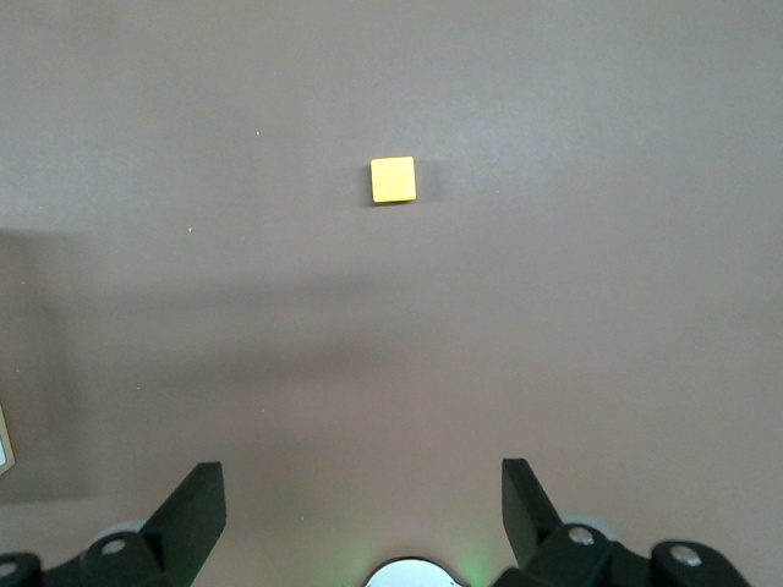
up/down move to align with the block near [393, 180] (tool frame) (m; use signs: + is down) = -0.148
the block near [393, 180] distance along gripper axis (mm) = 414
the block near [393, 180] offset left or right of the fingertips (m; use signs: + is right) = 0.013
